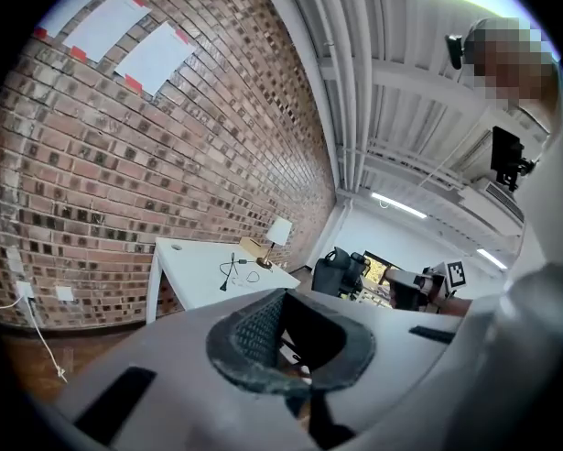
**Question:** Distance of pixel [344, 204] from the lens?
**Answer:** 3.83 m

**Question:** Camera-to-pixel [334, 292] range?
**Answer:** 1.15 m

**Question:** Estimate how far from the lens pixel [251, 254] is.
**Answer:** 1.11 m

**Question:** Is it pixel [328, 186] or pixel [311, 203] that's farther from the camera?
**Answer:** Pixel [328, 186]

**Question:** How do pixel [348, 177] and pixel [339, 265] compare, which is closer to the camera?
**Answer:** Pixel [339, 265]

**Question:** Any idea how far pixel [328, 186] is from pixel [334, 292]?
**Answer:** 2.16 m

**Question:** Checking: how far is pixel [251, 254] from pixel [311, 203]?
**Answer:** 1.54 m

